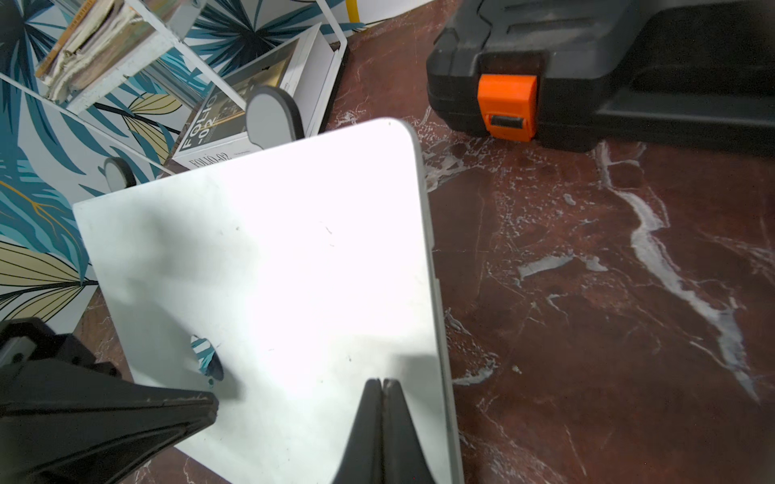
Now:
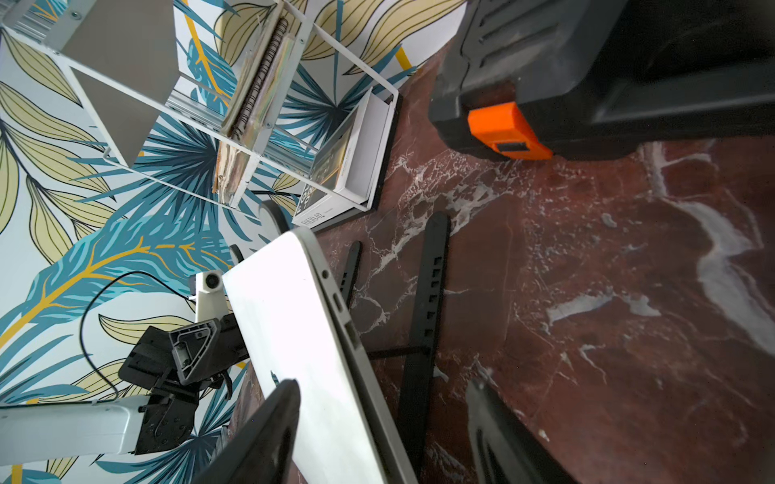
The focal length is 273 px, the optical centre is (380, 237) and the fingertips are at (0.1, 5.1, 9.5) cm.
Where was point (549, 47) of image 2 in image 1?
[589, 34]
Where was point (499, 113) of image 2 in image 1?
[515, 83]
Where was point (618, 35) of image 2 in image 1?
[636, 45]
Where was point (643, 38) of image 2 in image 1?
[642, 57]
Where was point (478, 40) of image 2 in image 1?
[501, 8]
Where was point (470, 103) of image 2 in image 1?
[485, 66]
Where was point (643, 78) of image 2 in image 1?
[633, 88]
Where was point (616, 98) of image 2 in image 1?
[618, 97]
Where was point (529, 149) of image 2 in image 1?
[522, 126]
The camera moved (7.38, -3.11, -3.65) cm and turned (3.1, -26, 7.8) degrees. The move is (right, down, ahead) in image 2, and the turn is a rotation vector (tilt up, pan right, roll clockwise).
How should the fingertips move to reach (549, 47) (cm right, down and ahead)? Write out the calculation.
Match in image 1: (589, 34)
Lens distortion: small
Without the rotation = (589, 34) rotated by (-3.1, 26, -7.8) degrees = (830, -121)
Shift in x = 830 - 549 = 281 px
Pixels from centre = 830 - 380 = 450 px
Depth = (focal length · move right - pixels from centre · move ahead) / shift = (273 · 7.38 - 450 · (-3.65)) / 281 = (2014.74 - (-1642.5)) / 281 = 3657.24 / 281 = 13.0 cm
Right of the camera ≈ 8.1 cm
Down from the camera ≈ -8.5 cm
Offset = (right, down, depth) - fingertips = (8.1, -8.5, 13.0) - (0.1, 5.1, 9.5) = (8.0, -13.6, 3.5) cm
Between the fingers? no
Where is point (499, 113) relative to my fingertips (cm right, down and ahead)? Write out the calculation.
Match in image 1: (515, 83)
Lens distortion: small
Without the rotation = (515, 83) rotated by (-3.1, 26, -7.8) degrees = (684, 10)
Shift in x = 684 - 499 = 185 px
Pixels from centre = 684 - 380 = 304 px
Depth = (focal length · move right - pixels from centre · move ahead) / shift = (273 · 7.38 - 304 · (-3.65)) / 185 = (2014.74 - (-1109.6)) / 185 = 3124.34 / 185 = 16.9 cm
Right of the camera ≈ 7.4 cm
Down from the camera ≈ -7.2 cm
Offset = (right, down, depth) - fingertips = (7.4, -7.2, 16.9) - (0.1, 5.1, 9.5) = (7.3, -12.3, 7.4) cm
Between the fingers? no
